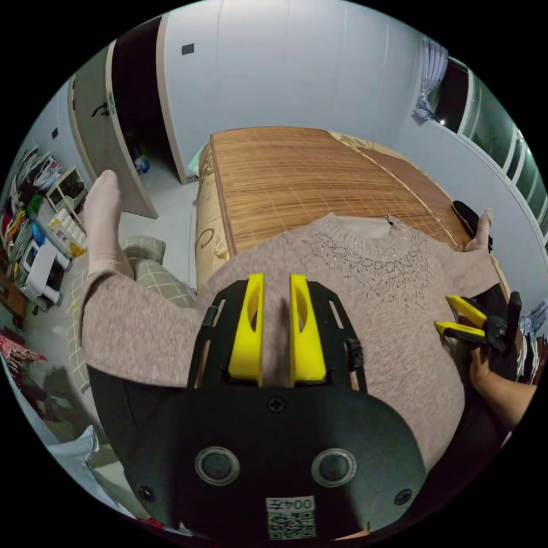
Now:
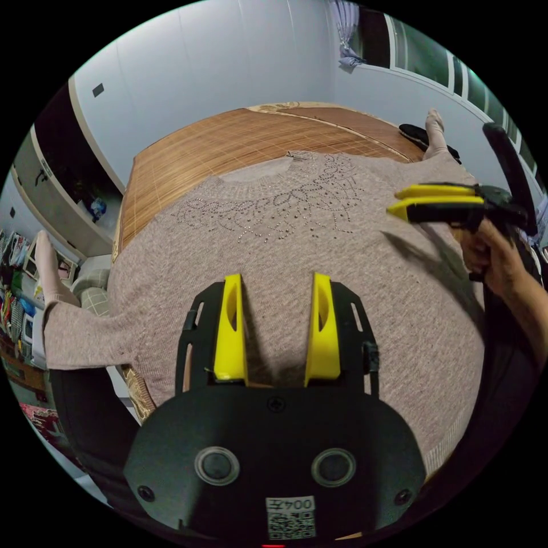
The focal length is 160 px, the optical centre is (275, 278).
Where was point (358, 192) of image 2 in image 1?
[428, 274]
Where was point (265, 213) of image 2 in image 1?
[381, 276]
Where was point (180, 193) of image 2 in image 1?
[301, 216]
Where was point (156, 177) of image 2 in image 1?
[258, 177]
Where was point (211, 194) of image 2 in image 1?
[337, 236]
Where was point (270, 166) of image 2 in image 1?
[377, 227]
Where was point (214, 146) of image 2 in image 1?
[315, 170]
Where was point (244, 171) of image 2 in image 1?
[357, 222]
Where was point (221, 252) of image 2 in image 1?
[356, 300]
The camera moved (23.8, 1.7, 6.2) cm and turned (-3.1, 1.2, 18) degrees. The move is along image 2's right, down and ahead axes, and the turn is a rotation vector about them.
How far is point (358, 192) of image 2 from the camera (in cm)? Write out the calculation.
Same point in image 1: (428, 274)
Lens distortion: too large to triangulate
Estimated depth ≈ 28.4 cm
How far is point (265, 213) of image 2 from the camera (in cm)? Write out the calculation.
Same point in image 1: (381, 276)
Lens distortion: too large to triangulate
Estimated depth ≈ 26.3 cm
